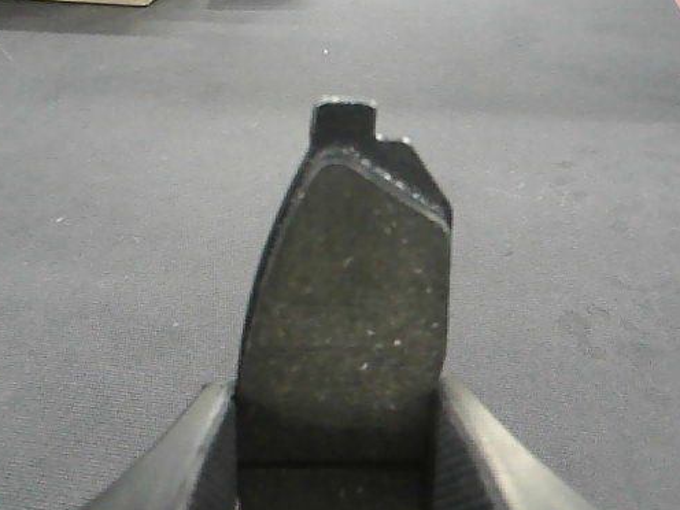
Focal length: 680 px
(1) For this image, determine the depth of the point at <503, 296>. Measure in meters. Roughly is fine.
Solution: Its depth is about 0.49m.
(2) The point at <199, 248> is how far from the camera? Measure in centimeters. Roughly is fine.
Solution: Roughly 54cm from the viewpoint.
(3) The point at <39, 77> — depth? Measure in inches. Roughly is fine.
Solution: Maybe 32in.
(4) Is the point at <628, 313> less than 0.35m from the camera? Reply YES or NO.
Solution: NO
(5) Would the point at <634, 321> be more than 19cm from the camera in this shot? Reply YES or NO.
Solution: YES
